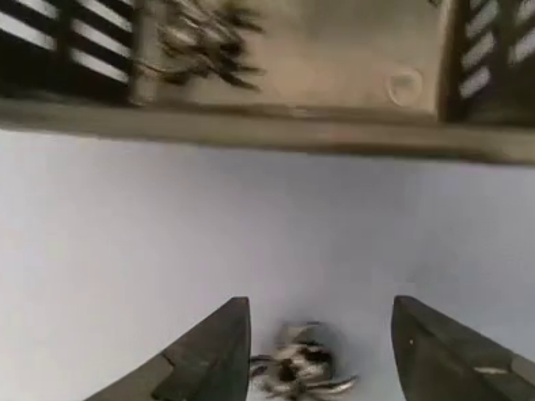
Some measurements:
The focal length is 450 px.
(1) Sideways, where's the tiny black spider trinket at pixel x=306, y=370 compared to the fingertips? Use cm. Return JSON. Use signs: + is left.
Solution: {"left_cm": 0.4}
(2) By how much should the gripper move forward to bring its tips level with the tiny black spider trinket at pixel x=306, y=370? Use cm. Return JSON.
Solution: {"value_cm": 0.7}
